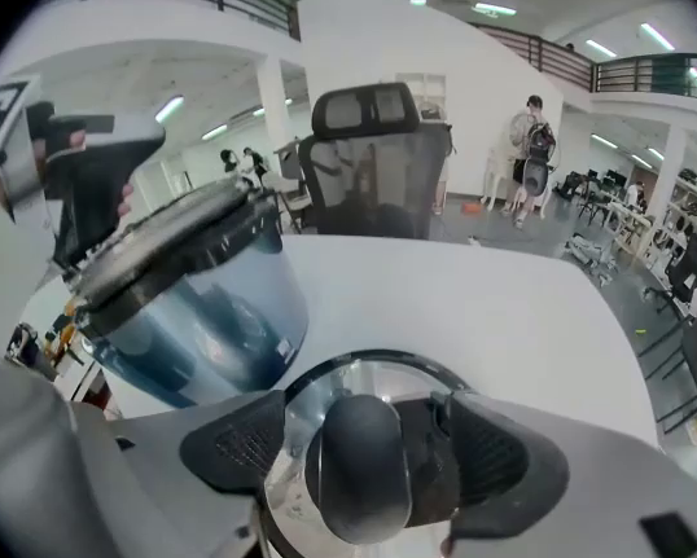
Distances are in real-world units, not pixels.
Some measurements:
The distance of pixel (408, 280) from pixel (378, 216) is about 448 mm.
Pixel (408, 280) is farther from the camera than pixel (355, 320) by 50 mm.
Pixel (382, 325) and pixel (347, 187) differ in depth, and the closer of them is pixel (382, 325).
